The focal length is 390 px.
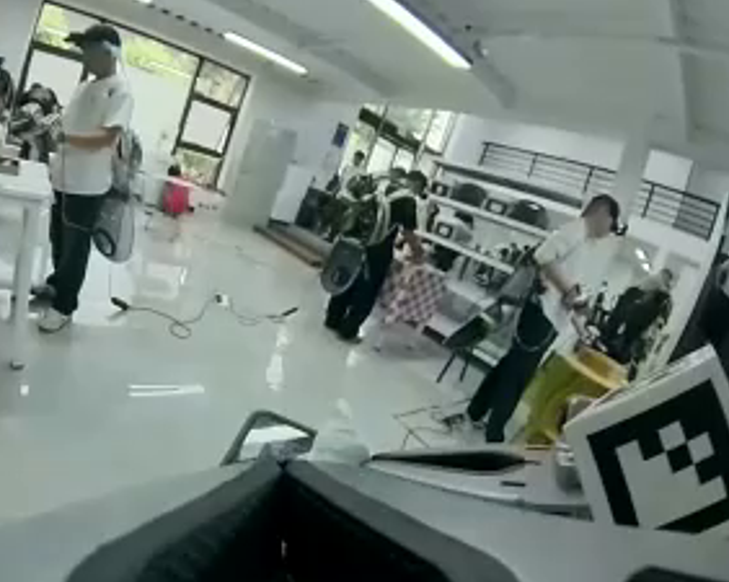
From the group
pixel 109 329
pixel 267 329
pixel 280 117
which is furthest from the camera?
pixel 280 117

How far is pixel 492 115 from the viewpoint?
4.582m

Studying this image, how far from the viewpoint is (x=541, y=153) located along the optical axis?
5.905 metres

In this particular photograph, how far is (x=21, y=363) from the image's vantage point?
1271mm

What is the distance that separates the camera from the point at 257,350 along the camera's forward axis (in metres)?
2.437

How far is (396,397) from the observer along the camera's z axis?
104.25 inches

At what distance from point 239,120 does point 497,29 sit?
11.508ft

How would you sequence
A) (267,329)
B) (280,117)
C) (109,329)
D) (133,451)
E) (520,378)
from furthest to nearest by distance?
(280,117)
(267,329)
(520,378)
(109,329)
(133,451)

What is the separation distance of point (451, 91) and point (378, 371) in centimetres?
376.2

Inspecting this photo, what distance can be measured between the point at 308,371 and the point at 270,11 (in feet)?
13.734

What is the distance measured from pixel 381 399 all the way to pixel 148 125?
477.8 centimetres

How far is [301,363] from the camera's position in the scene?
2.533 metres

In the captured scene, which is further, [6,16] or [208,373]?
[6,16]

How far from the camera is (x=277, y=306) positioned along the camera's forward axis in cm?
332.9

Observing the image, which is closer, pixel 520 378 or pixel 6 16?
pixel 520 378

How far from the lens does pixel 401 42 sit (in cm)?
393.2

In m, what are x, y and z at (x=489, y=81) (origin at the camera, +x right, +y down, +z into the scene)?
(1.411, -2.205, 3.909)

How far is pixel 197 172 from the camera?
5068mm

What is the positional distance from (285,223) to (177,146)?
1938 mm

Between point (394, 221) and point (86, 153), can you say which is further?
point (394, 221)

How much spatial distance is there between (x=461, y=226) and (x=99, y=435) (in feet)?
12.699

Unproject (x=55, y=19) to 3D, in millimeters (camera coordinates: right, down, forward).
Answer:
(-3939, -3691, 3472)

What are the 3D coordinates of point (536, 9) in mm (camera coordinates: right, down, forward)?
(1371, -2050, 2505)
